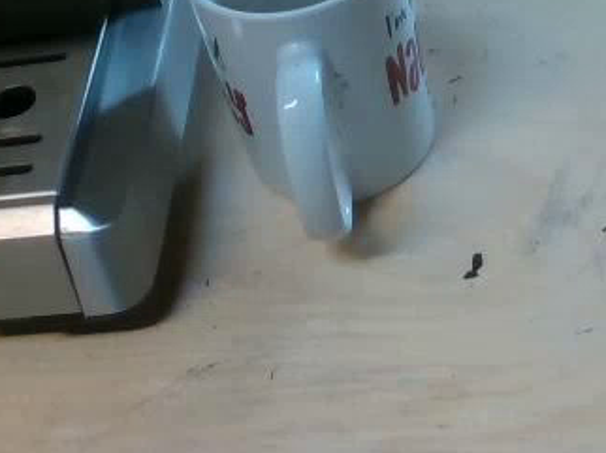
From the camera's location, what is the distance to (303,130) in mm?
398

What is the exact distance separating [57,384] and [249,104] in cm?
12.8

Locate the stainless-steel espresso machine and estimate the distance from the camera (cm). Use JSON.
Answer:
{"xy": [106, 211], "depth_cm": 42.2}

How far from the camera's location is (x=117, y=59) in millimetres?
479

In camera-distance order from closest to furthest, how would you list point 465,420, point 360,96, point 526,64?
1. point 465,420
2. point 360,96
3. point 526,64

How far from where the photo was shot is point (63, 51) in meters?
0.484

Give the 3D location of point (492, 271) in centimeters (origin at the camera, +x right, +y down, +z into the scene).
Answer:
(7.2, 1.7, 43.2)

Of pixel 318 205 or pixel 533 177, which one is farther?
pixel 533 177

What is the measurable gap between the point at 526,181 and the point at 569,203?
0.071 feet

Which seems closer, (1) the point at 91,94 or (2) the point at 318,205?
(2) the point at 318,205

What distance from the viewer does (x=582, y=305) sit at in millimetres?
412

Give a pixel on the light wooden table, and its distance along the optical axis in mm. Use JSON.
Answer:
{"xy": [586, 418], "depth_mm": 379}

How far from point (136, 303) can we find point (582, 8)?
24.1 cm

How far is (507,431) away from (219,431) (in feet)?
0.336

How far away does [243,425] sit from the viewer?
1.337ft

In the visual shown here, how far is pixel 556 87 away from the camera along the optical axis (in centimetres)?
49.4

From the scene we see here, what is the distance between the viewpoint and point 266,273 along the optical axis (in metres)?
0.456

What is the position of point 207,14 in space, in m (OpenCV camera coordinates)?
(-0.033, -0.075, 0.421)

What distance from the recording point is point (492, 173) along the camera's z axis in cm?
46.7
